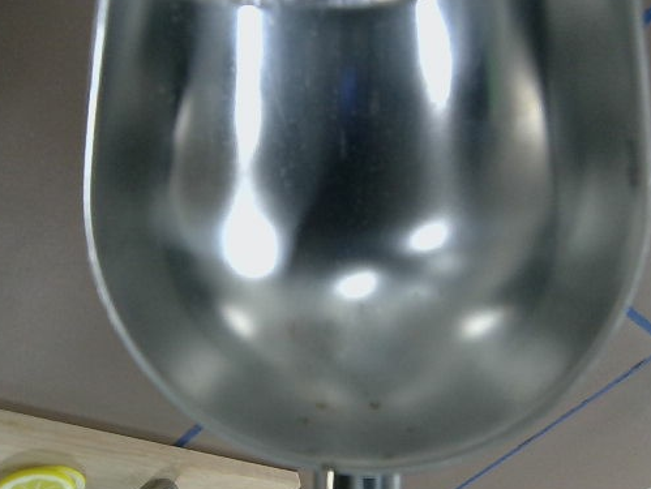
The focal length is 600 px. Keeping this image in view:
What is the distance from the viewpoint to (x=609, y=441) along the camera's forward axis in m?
0.803

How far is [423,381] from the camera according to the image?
9.6 centimetres

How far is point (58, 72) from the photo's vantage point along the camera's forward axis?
0.950ft

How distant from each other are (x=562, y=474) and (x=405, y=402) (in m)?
0.854

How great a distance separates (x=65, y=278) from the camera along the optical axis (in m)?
0.374

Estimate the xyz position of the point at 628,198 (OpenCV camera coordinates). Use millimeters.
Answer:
(55, -8, 112)

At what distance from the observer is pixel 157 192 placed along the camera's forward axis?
0.354ft

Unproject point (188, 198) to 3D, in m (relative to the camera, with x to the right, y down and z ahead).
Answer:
(-0.025, -0.008, 0.108)

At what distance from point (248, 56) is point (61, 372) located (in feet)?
1.261

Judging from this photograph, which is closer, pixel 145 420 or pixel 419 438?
pixel 419 438

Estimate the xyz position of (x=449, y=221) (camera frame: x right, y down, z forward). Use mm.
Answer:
(22, -4, 109)

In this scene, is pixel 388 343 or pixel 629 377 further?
pixel 629 377

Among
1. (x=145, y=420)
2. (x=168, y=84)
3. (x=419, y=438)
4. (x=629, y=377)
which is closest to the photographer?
(x=419, y=438)

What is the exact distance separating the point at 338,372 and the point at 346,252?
0.071 feet

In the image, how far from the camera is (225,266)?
10.5 cm

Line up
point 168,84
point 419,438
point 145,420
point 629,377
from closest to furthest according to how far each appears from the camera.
point 419,438 → point 168,84 → point 145,420 → point 629,377

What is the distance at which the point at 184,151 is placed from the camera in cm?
11.0

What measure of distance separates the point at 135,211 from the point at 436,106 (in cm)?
5.8

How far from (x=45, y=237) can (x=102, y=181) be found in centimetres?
27.2

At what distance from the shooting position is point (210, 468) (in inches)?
21.48

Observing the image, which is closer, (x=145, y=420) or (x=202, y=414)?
(x=202, y=414)

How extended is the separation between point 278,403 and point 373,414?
1.5 centimetres

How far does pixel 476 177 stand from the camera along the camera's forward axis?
0.111m
